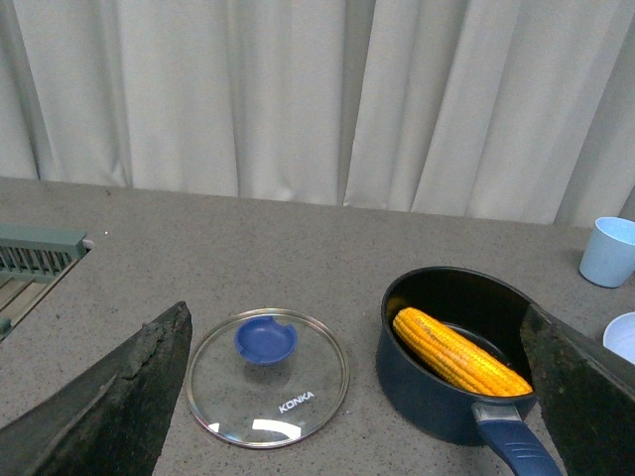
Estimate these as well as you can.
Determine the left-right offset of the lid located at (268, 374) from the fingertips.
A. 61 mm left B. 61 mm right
A
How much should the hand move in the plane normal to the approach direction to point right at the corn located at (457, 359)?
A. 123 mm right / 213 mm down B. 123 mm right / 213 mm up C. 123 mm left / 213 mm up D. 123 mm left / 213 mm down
A
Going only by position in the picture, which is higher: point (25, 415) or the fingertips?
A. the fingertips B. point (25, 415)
A
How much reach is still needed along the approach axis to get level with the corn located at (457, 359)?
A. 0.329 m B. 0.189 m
B
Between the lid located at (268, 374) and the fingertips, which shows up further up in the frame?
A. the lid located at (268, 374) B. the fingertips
B
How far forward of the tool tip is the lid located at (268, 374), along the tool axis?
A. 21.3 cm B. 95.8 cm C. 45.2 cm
A
